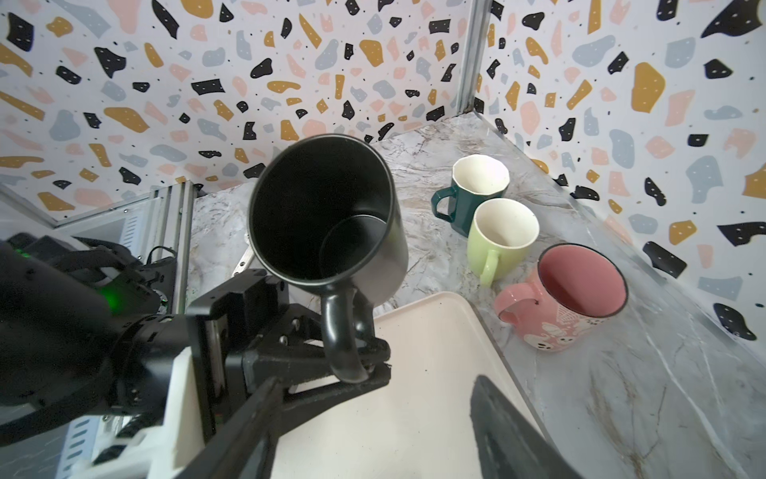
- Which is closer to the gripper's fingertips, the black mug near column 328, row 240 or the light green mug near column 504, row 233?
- The black mug.
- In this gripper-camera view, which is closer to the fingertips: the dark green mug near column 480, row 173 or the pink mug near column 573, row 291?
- The pink mug.
